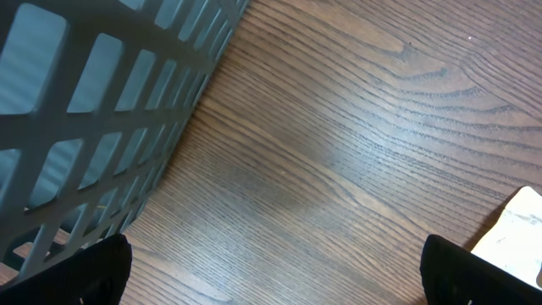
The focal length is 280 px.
You point straight at the grey basket at (119,115) after moving 6.3 cm left and 3.6 cm up.
Along the gripper's pointing direction, the grey basket at (119,115) lies ahead of the fingertips by 3.8 cm.
